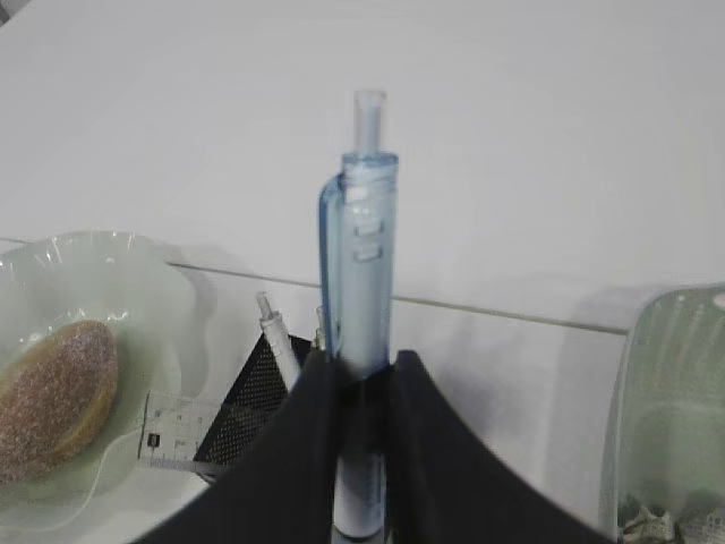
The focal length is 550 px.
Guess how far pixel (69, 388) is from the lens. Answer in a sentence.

Looking through the camera, pixel (69, 388) is about 34.1 cm away.

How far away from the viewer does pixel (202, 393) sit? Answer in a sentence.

Pixel (202, 393) sits 38.6 cm from the camera.

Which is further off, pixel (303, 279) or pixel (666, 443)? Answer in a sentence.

From the camera's viewpoint, the farther of pixel (303, 279) and pixel (666, 443) is pixel (303, 279).

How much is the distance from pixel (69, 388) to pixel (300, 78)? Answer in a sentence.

As the crow flies, pixel (69, 388) to pixel (300, 78) is 39.8 cm.

